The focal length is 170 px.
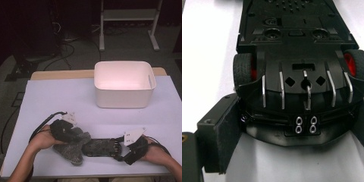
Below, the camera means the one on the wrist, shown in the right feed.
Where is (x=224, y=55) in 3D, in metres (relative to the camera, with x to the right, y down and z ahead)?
(-0.039, -0.029, 0.136)

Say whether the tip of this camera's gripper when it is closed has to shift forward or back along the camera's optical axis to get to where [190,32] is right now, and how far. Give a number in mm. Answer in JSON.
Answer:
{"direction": "forward", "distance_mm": 38}

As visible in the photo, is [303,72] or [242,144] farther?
[242,144]

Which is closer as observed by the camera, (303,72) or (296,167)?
(303,72)

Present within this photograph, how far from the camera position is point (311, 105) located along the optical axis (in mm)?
67

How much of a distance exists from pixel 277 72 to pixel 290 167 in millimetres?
56

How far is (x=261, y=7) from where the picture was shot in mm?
101

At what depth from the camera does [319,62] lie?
7.3 centimetres

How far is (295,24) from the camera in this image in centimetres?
8.9

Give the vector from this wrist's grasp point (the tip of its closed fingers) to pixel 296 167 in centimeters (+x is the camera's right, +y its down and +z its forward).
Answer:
(-0.1, 3.7, -2.0)

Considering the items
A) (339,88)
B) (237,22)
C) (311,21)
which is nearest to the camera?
(339,88)

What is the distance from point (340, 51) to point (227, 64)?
8.6 centimetres

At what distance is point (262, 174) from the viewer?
0.299 feet

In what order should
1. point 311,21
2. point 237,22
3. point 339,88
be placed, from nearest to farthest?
point 339,88 → point 311,21 → point 237,22

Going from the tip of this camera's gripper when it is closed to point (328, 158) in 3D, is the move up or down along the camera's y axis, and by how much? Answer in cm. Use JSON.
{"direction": "down", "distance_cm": 3.3}

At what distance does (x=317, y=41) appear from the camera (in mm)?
81

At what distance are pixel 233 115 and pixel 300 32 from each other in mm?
54

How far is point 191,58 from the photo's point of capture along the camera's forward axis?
0.134 m

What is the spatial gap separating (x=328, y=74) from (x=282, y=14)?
0.049 metres

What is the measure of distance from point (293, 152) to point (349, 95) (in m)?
0.049

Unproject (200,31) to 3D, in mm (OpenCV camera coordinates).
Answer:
(-65, -53, 150)

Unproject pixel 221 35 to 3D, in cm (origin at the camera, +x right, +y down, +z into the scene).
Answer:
(-4.5, -4.9, 14.8)

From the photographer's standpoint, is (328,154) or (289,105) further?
(328,154)

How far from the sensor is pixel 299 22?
0.091 m

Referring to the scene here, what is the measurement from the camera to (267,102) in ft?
0.224

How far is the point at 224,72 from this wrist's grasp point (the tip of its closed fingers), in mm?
57

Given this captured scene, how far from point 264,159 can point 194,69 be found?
3.36 inches
